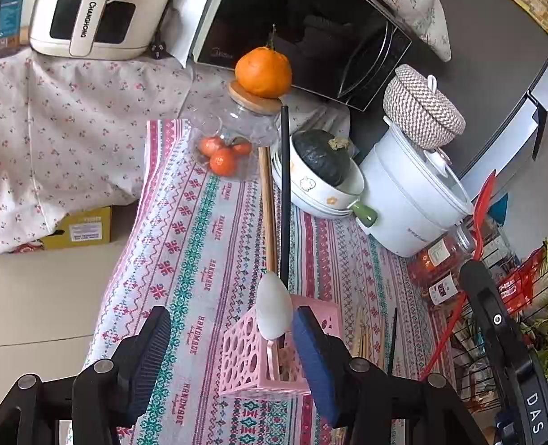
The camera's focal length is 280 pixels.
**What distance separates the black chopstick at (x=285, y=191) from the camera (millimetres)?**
168 millimetres

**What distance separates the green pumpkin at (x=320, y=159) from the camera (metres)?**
0.40 metres

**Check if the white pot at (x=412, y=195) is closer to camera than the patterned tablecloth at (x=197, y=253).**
No

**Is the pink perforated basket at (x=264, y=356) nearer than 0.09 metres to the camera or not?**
No

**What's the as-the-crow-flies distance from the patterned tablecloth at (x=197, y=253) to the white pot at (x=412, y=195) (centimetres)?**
35 centimetres

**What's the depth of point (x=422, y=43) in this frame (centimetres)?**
52 centimetres

